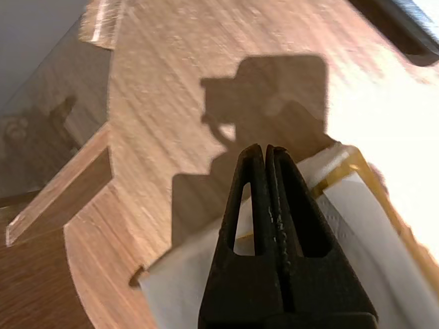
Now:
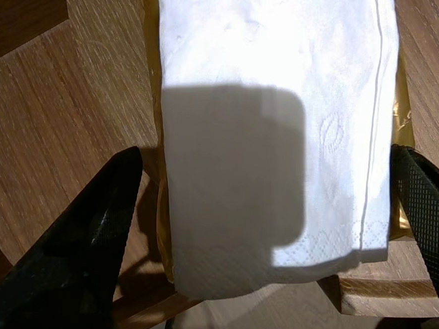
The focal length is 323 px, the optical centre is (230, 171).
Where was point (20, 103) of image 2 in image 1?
[108, 247]
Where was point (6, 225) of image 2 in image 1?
out of view
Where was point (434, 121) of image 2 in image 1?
out of view
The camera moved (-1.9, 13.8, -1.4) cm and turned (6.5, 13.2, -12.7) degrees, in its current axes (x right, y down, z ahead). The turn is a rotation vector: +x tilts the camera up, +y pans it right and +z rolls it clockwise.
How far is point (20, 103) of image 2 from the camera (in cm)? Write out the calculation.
Match in image 1: (108, 247)
Lens distortion: small
With the camera's turn undone = (108, 247) rotated by (-6.5, -13.2, 12.7) degrees = (-14, 257)
Disparity in y = 257 - 103 = 154 px
Pixels from centre = 257 - 171 = 86 px
Depth = (focal length * move down - pixels from centre * move ahead) / disparity = (323 * 13.8 - 86 * (-1.4)) / 154 = (4457.4 - (-120.4)) / 154 = 4577.8 / 154 = 29.7 cm
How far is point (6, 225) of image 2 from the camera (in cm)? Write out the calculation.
Match in image 1: out of view, so can't triangulate
Depth by eye ~ 29.0 cm
